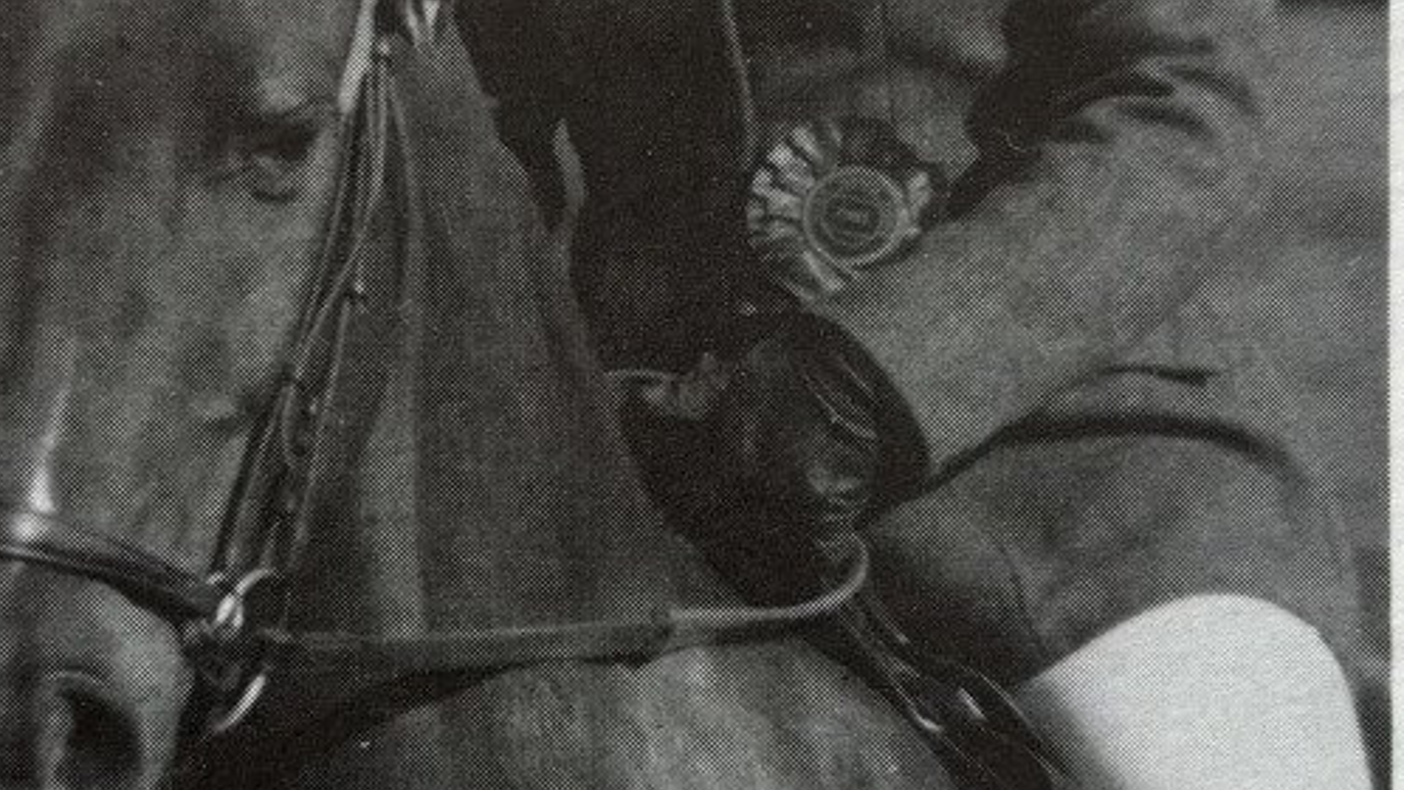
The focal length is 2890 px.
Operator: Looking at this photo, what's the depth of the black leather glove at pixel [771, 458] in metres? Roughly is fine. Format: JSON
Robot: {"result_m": 1.6}
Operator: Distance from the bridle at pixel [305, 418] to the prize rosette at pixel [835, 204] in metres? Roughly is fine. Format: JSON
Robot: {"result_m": 0.4}
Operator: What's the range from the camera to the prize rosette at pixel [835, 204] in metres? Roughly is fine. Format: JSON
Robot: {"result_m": 1.7}
